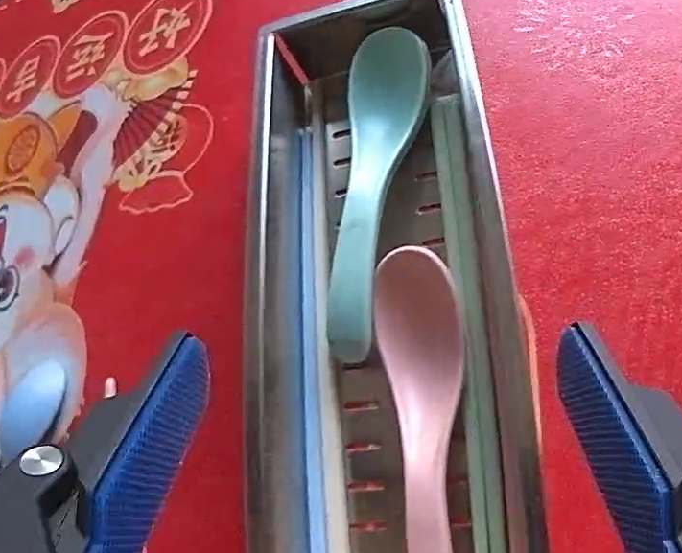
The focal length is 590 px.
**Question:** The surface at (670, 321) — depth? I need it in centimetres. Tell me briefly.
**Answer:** The camera is 19.6 cm from the surface at (670, 321).

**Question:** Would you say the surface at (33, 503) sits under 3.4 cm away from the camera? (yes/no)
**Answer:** No

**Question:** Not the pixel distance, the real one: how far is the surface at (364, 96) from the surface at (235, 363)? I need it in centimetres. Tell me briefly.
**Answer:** Estimated: 13.1 cm.

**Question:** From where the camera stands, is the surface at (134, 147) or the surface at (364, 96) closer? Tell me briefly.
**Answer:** The surface at (364, 96) sits closer.

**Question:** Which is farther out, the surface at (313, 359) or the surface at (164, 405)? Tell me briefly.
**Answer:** The surface at (313, 359), by depth.

